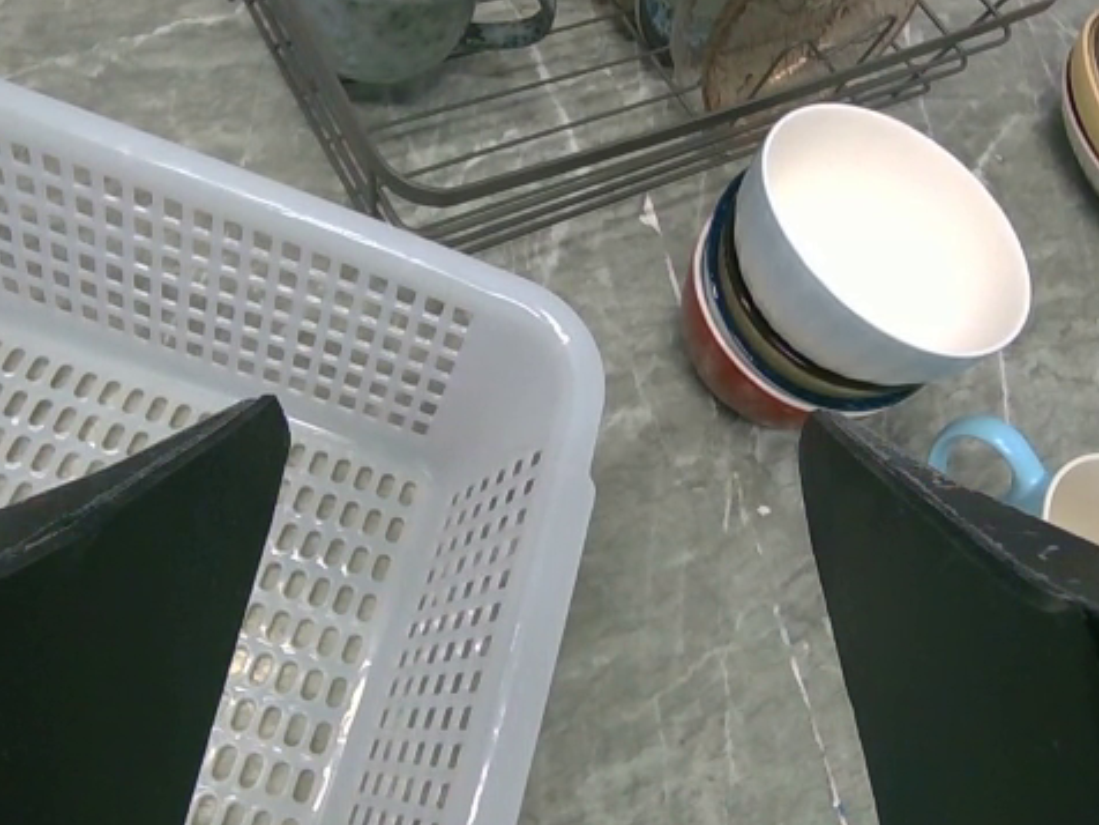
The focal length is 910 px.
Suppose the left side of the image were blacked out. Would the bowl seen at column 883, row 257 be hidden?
no
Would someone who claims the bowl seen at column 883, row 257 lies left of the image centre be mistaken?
yes
